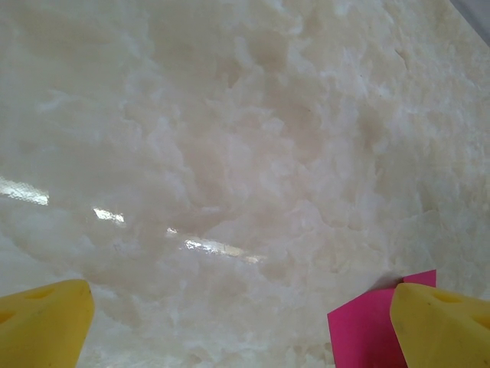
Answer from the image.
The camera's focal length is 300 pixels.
Operator: In which lateral direction, left or right, does the pink paper near (364, 343) sit relative to the gripper? Reply in plain English.
Robot: With the gripper as reference, the pink paper near (364, 343) sits to the right.
Operator: I want to know how far the pink paper near (364, 343) is from the camera. Reply in plain English.
Robot: The range from the camera to the pink paper near (364, 343) is 30.2 centimeters.
Operator: Up or down, in the image from the gripper's camera, to point the fingers at the pink paper near (364, 343)? Reply in plain English.
Robot: Seen from the hand camera, aiming at the pink paper near (364, 343) calls for a shift down.
